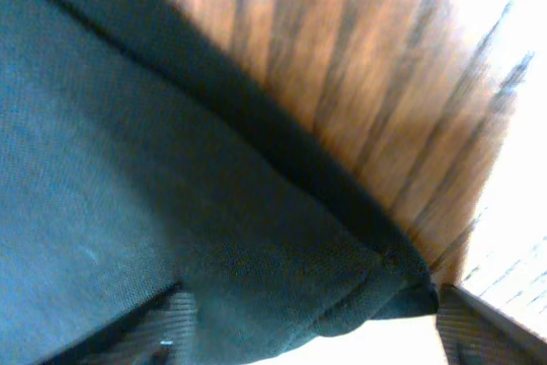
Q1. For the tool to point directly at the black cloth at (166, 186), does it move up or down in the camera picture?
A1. up

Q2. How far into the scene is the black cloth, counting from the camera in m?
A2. 0.076

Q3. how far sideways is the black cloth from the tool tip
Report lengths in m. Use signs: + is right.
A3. -0.034

